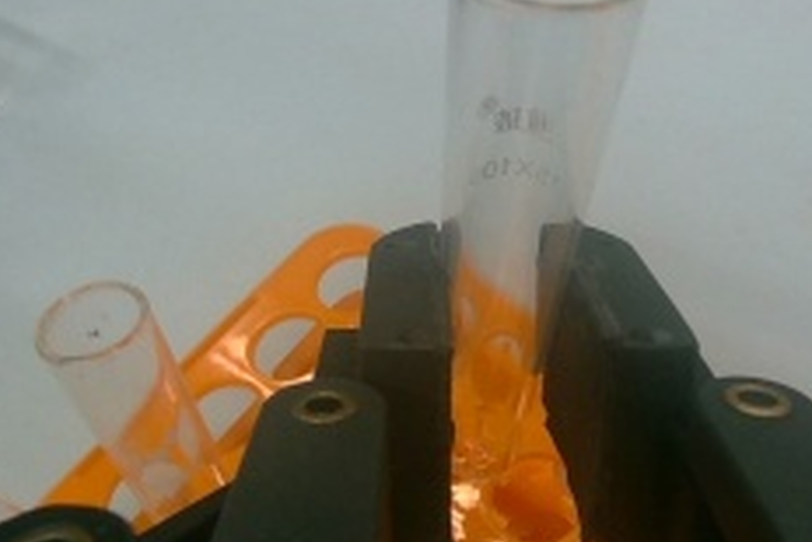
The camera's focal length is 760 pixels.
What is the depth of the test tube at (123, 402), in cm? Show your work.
Physical size ≈ 1.5 cm
Edges: (87, 426), (178, 366)
Size in the image = √((178 − 87)² + (426 − 366)²) = 109 px
Depth = focal length × physical size / size in the image = 760 × 1.5 / 109 = 10.5 cm
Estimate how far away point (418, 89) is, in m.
0.306
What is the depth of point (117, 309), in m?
0.105
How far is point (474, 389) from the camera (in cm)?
9.5
